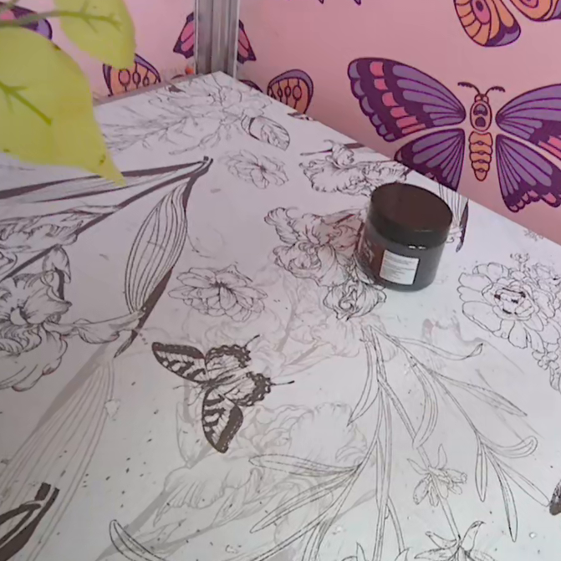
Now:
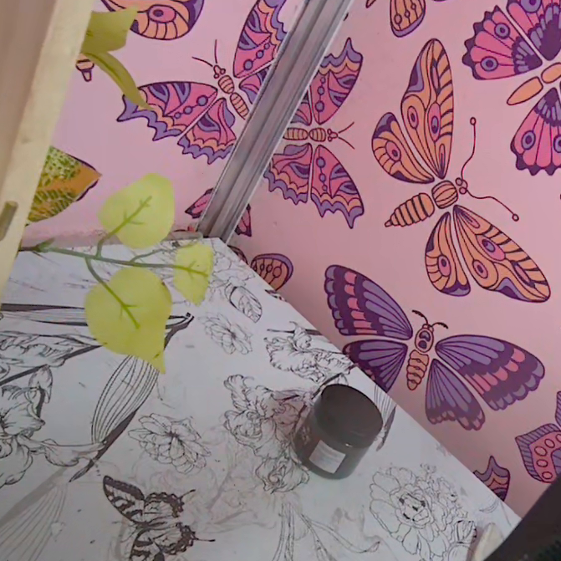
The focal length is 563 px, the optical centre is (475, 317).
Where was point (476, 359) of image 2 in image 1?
[548, 117]
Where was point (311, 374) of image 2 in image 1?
[362, 190]
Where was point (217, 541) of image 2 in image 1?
[297, 381]
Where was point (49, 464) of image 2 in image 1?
[87, 344]
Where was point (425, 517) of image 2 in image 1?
[529, 308]
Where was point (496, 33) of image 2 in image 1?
out of view
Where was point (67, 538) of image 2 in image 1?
[127, 413]
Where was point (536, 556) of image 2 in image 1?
moved
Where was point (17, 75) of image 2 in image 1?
out of view
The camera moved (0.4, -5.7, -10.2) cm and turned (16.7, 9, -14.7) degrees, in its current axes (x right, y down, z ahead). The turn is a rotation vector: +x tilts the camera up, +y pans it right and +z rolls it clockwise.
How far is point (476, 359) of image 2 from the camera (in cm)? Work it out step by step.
Same point in image 1: (548, 117)
Lens distortion: small, but non-square pixels can throw off triangulation
Depth ≈ 74.8 cm
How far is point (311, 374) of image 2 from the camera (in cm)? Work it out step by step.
Same point in image 1: (362, 190)
Lens distortion: small, but non-square pixels can throw off triangulation
Depth ≈ 67.6 cm
